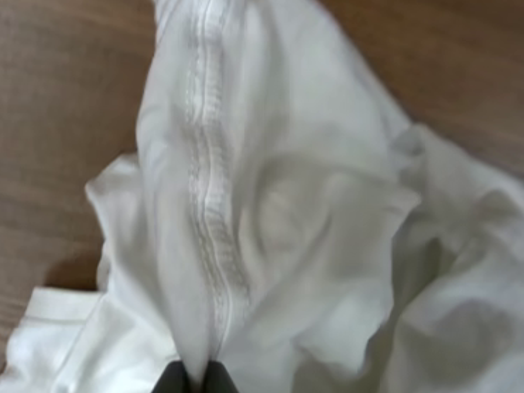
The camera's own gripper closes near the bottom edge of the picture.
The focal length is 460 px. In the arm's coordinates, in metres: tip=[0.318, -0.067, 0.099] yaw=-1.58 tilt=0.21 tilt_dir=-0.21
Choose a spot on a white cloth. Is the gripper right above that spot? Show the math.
White cloth: at (310, 228)
Going straight down, the gripper lands at: (187, 234)
Error right in the image ≈ 0.052 m
Error up in the image ≈ 0.005 m
Image right, in the arm's axes = (cos(yaw), sin(yaw)) = (cos(-1.58), sin(-1.58)) = (-0.009, -1.000)
Image up, in the arm's axes = (-sin(yaw), cos(yaw)) = (1.000, -0.009)
Move = error right × image right + error up × image up = 0.052 × (-0.009, -1.000) + 0.005 × (1.000, -0.009) = (0.005, -0.052) m
New position = tip + move = (0.318, -0.067) + (0.005, -0.052) = (0.323, -0.119) m
Length of the move = √(0.005² + (-0.052)²) = 0.052 m
Lined up (within 0.02 m)? 0.052 ≥ 0.02, so no
